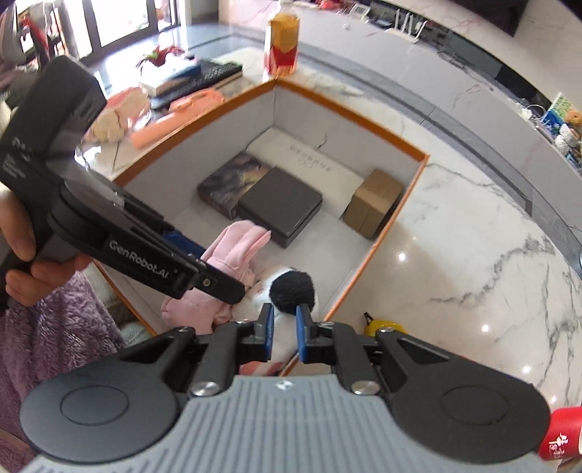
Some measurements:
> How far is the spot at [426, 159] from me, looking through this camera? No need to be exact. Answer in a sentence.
Measured from the camera, the spot at [426, 159] is 254 mm away.
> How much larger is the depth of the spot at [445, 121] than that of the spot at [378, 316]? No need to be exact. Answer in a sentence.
Measured from the camera, the spot at [445, 121] sits behind the spot at [378, 316] by 985 mm.
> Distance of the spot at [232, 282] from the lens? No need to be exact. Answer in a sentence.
The range from the camera to the spot at [232, 282] is 184 mm.
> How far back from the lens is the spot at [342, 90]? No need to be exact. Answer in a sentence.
The range from the camera to the spot at [342, 90] is 518 mm.
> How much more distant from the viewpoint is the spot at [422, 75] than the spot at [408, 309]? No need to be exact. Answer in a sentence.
The spot at [422, 75] is more remote from the camera than the spot at [408, 309] by 958 mm.
